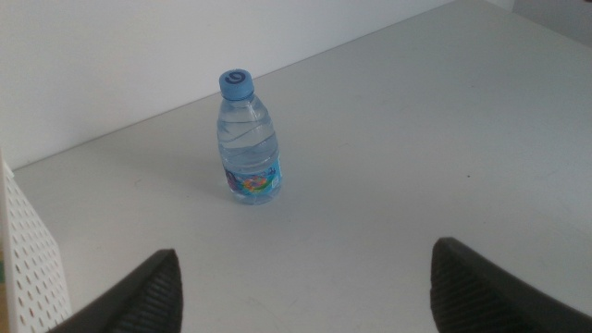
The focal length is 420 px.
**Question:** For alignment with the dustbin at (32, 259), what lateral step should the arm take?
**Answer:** Left: 24.6 centimetres.

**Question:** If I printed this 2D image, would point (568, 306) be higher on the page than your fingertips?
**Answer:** No.

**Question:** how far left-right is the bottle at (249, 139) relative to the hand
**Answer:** Left: 4.9 centimetres.

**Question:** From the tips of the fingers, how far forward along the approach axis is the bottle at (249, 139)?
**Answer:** Roughly 29.4 centimetres.

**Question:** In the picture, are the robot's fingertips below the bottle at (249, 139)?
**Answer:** Yes.

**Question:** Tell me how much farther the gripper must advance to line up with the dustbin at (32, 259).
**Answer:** Roughly 23.1 centimetres.

